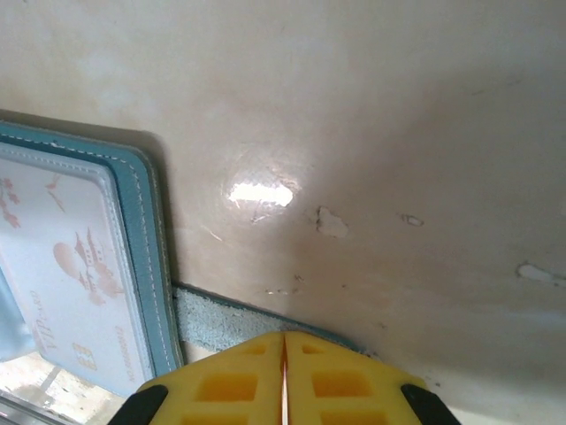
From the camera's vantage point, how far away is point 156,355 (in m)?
0.112

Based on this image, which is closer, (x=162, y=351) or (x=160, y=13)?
(x=160, y=13)

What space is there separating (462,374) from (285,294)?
0.045 m

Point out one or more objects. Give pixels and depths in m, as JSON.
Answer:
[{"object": "tabletop", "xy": [371, 115], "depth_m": 0.060}]

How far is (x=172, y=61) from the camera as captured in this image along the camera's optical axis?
6.9cm

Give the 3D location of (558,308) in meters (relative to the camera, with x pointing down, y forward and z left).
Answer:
(0.017, 0.064, -0.051)

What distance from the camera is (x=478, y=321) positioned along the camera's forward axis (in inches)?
2.81

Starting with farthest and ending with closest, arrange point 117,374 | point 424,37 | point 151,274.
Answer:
point 117,374
point 151,274
point 424,37

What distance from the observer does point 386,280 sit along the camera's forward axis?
2.94 inches

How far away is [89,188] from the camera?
0.086 meters

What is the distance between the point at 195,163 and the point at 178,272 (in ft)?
0.116

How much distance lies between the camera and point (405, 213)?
0.218ft

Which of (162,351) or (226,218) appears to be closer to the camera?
(226,218)

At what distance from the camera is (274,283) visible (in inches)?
3.43

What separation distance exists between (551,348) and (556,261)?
0.020 m

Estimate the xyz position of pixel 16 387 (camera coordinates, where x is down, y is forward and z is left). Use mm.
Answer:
(98, 197, 153)

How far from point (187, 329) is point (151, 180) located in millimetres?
50

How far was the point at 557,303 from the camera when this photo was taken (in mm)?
64
